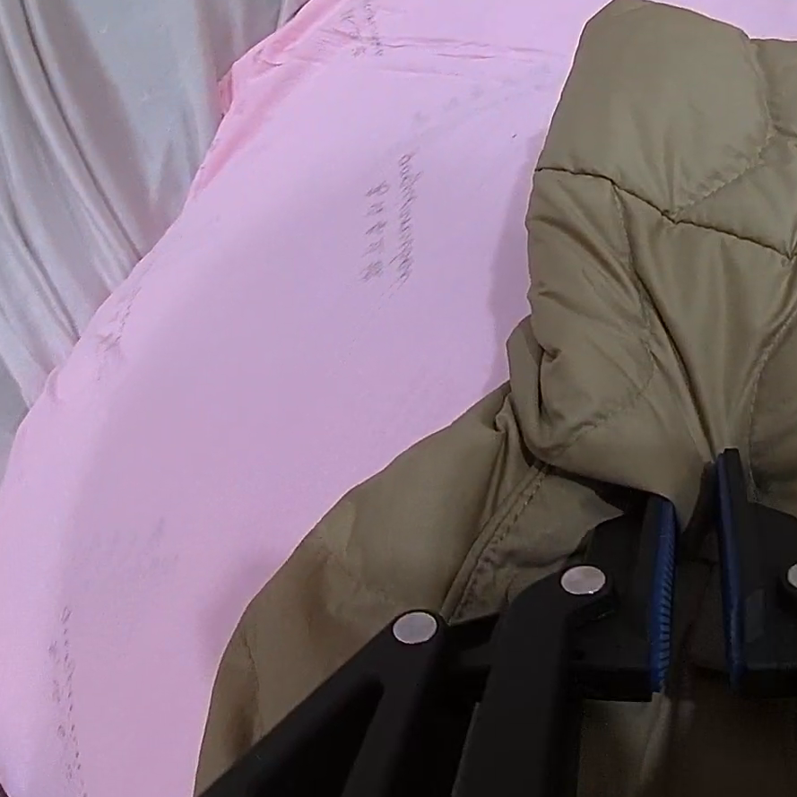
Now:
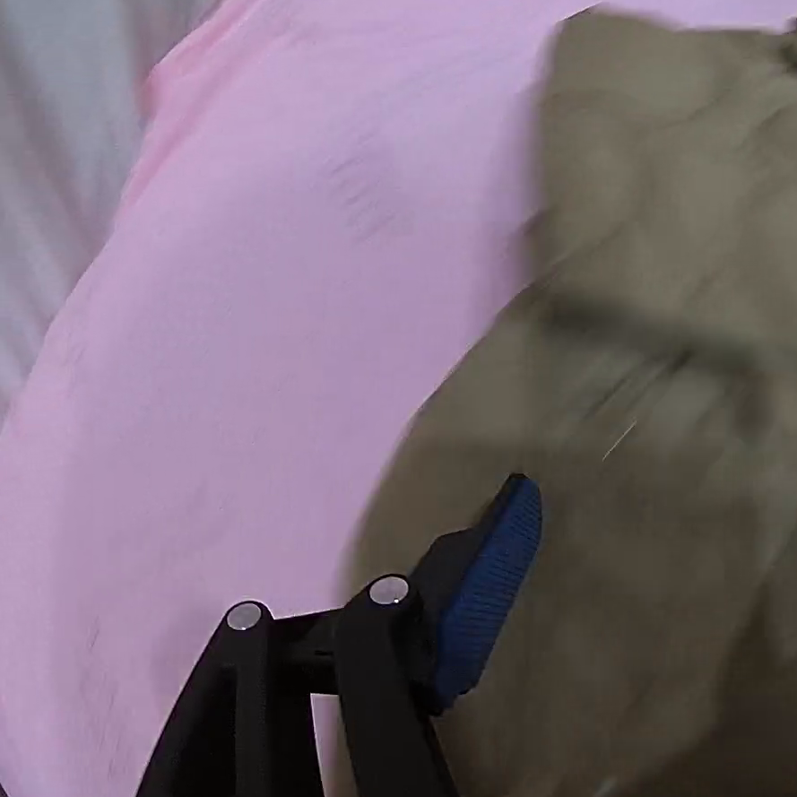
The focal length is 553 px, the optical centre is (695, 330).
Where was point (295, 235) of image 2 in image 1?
[316, 256]
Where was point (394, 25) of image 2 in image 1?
[461, 38]
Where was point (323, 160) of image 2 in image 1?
[362, 177]
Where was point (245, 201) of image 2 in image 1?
[284, 212]
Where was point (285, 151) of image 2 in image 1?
[331, 163]
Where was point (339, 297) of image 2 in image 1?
[334, 333]
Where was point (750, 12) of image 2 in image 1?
out of view
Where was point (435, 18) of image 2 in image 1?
[503, 33]
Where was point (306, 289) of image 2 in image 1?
[309, 317]
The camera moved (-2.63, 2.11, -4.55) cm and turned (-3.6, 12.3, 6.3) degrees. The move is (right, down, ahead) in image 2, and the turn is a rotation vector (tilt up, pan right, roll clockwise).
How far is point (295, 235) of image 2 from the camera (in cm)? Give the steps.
Match in image 1: (316, 256)
Lens distortion: too large to triangulate
Depth ≈ 20.9 cm
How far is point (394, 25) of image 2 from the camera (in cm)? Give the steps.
Match in image 1: (461, 38)
Lens distortion: too large to triangulate
Depth ≈ 28.3 cm
